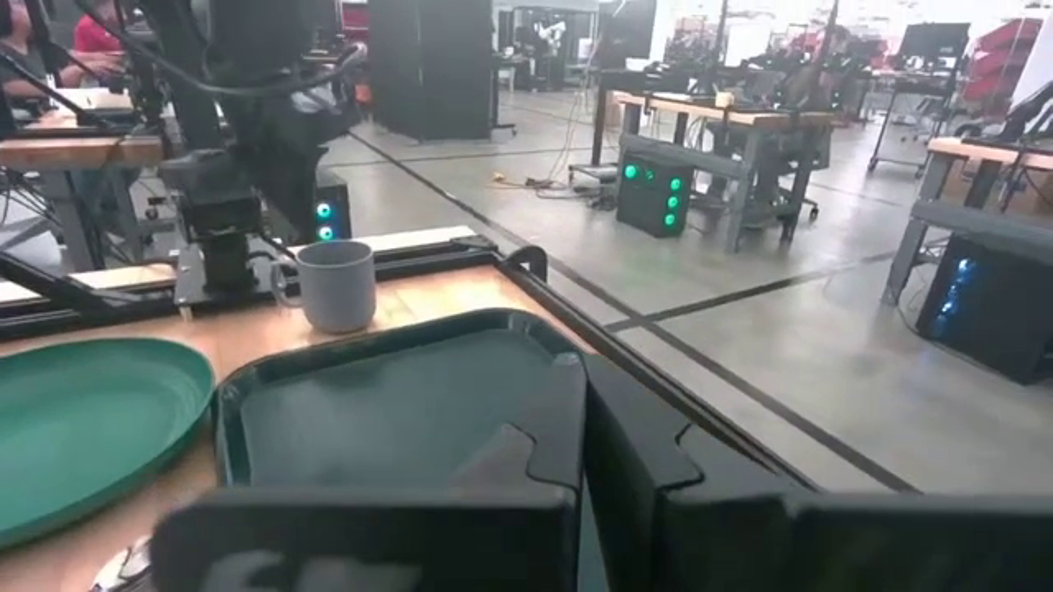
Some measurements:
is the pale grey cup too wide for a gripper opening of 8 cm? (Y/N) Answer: Y
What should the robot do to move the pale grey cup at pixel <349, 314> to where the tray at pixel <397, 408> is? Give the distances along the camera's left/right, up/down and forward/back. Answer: right: 8.7 cm; down: 8.4 cm; back: 12.3 cm
